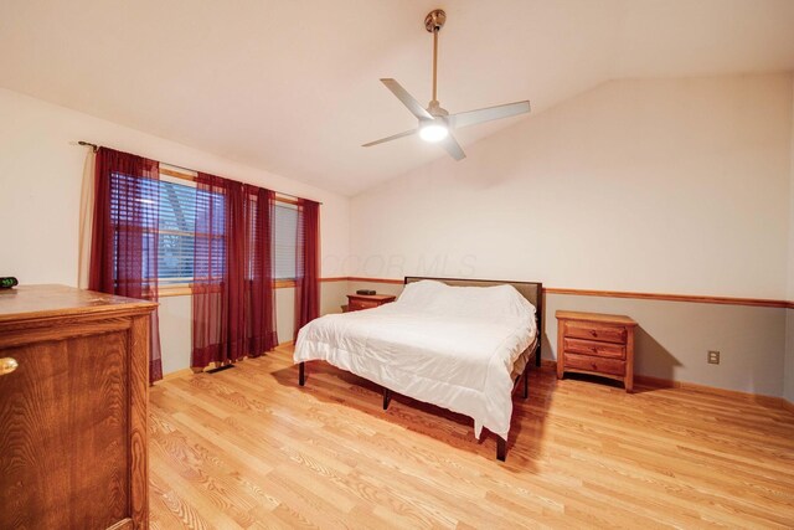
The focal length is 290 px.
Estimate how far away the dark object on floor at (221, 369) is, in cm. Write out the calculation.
Edge pixels: (206, 372), (233, 364)
True size ~ 30.8 cm
Size in the image = sqrt((233 - 206)**2 + (372 - 364)**2) = 28 px
Distance from the camera = focal length * true size / size in the image = 290 * 30.8 / 28 = 319.0 cm
